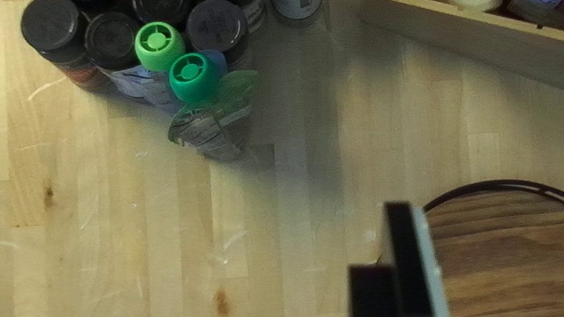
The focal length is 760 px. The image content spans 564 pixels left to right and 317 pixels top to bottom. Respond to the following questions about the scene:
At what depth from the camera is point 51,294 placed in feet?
2.099

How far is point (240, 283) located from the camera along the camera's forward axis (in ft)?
2.087

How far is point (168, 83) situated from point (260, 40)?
6.01 inches

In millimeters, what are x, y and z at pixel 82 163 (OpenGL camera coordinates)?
(-168, -5, -657)

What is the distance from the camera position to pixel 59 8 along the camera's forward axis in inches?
22.14

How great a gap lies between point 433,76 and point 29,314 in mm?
398

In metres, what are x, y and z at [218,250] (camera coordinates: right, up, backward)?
(-0.053, -0.078, -0.641)

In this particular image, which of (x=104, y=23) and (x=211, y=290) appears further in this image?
(x=211, y=290)

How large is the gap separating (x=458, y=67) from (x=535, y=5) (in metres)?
0.084

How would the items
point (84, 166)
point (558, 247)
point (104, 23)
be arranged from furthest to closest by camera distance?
point (84, 166)
point (558, 247)
point (104, 23)

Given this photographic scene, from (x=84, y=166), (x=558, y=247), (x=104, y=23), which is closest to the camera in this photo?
(x=104, y=23)

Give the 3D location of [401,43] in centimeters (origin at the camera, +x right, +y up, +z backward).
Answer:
(10.6, 10.0, -66.5)

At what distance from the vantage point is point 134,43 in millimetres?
517

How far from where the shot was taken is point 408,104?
0.656 metres

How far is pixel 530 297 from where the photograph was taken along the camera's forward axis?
1.975 ft

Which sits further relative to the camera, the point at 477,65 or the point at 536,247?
the point at 477,65

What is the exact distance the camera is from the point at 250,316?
63.1cm

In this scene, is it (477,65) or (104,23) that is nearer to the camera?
(104,23)

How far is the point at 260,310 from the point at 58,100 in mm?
249

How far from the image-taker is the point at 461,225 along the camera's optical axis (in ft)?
2.017

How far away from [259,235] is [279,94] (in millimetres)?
123

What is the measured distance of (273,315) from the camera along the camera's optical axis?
0.631 m

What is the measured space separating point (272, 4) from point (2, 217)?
0.290 m
